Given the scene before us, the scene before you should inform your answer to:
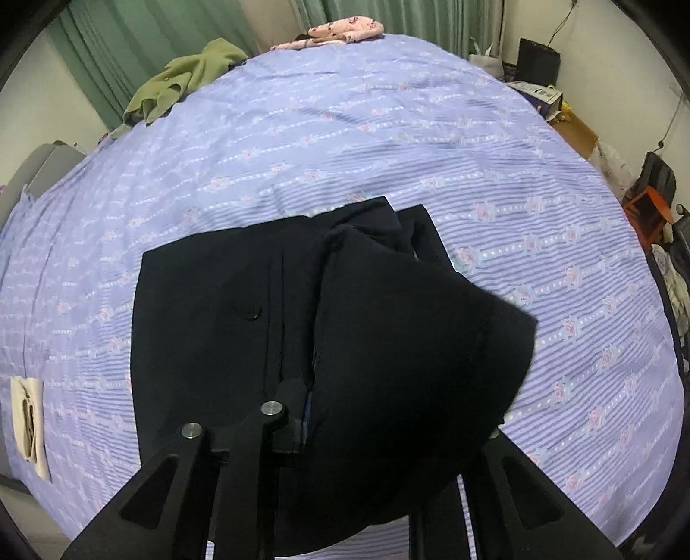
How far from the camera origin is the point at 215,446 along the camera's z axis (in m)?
0.066

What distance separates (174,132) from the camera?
1.472ft

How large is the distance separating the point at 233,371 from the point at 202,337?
0.137ft

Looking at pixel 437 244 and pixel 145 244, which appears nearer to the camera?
pixel 437 244

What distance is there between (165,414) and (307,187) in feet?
0.911

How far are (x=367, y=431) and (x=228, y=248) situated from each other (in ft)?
0.713

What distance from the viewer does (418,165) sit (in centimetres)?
28.3

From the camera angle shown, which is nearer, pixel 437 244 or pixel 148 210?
pixel 437 244

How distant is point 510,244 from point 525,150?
21.2 centimetres

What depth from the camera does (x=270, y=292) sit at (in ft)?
0.661

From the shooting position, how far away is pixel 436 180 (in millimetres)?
271

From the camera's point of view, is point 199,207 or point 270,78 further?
point 270,78

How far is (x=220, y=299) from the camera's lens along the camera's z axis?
0.208 meters

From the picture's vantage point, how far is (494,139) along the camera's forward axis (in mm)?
302

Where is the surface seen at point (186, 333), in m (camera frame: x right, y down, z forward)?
(-0.135, 0.035, 0.200)

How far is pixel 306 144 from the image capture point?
325 millimetres

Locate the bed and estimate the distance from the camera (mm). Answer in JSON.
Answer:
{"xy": [388, 142], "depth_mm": 307}

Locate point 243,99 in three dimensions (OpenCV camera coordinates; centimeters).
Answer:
(-22.5, -44.2, 45.6)
